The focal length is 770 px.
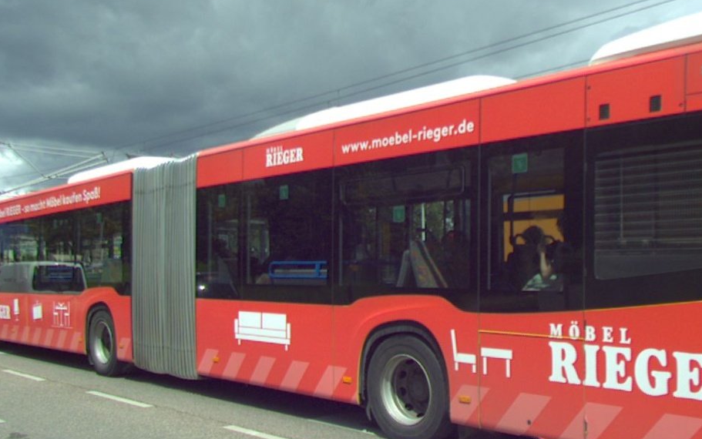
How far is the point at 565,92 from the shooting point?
5.31m

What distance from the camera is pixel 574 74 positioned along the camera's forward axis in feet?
17.4

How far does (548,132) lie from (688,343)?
1.72 meters

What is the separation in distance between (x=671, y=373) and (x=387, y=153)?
2.93 m

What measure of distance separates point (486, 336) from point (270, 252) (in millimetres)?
6508

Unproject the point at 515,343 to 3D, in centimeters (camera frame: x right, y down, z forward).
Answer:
(119, 88, 554)

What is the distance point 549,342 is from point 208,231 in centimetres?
457

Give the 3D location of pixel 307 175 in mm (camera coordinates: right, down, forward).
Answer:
(-427, -408, 7485)

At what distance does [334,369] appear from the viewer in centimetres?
696

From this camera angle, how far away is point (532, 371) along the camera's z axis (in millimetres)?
5410

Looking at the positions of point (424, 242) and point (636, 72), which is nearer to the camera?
point (636, 72)

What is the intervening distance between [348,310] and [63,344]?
6.59m

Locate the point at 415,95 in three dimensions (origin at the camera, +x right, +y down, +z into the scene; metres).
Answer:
(0.55, -1.03, 6.69)

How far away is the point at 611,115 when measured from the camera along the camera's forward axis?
5.04 metres

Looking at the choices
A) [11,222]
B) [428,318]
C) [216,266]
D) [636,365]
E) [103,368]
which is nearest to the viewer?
[636,365]

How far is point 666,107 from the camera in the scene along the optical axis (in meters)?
4.78

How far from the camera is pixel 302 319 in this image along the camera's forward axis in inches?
289

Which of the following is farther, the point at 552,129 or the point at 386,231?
the point at 386,231

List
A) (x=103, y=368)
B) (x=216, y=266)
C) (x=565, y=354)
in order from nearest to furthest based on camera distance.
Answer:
(x=565, y=354) → (x=216, y=266) → (x=103, y=368)

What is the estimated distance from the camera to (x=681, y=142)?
189 inches

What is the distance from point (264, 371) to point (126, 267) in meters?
3.06

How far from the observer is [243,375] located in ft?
26.5

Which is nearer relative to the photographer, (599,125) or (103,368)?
(599,125)
